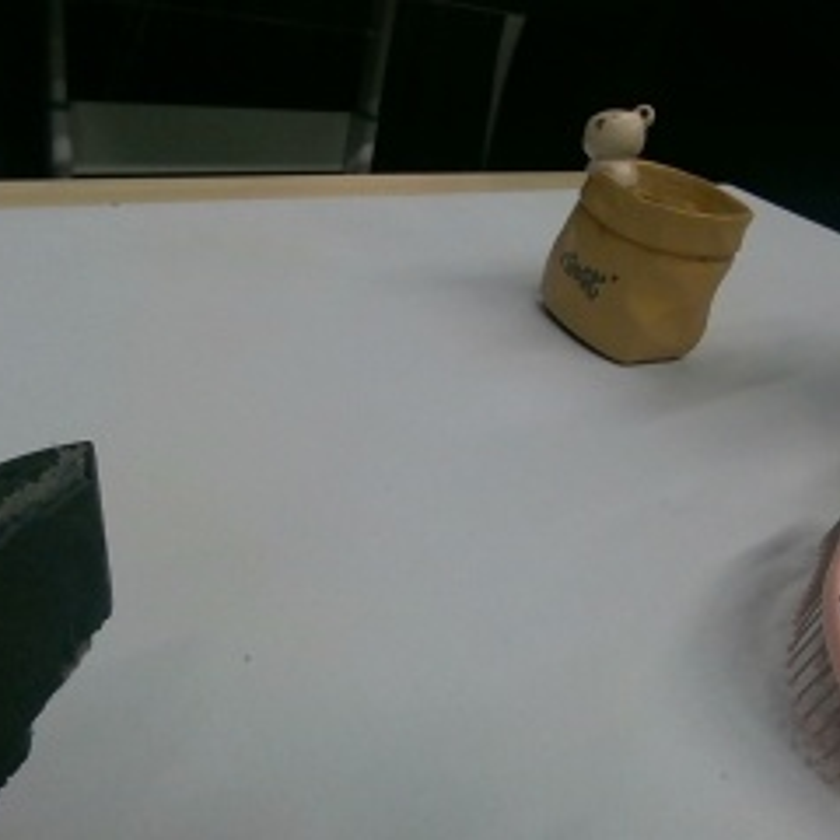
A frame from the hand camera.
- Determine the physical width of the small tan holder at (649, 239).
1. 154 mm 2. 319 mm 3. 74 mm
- 3. 74 mm
